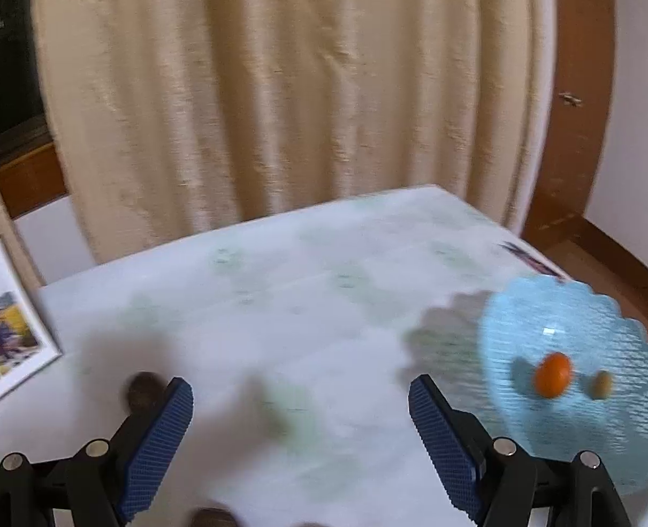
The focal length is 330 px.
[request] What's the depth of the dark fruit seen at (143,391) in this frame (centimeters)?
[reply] It's about 20.3 cm away.
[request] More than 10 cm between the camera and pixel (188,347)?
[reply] Yep.
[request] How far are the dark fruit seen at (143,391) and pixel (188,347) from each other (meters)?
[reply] ~0.070 m
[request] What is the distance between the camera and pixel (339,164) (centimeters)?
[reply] I'd estimate 61.8 cm.
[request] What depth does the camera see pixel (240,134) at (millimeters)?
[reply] The camera is 549 mm from pixel (240,134).
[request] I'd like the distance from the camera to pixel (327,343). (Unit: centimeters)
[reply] 27.6 cm.
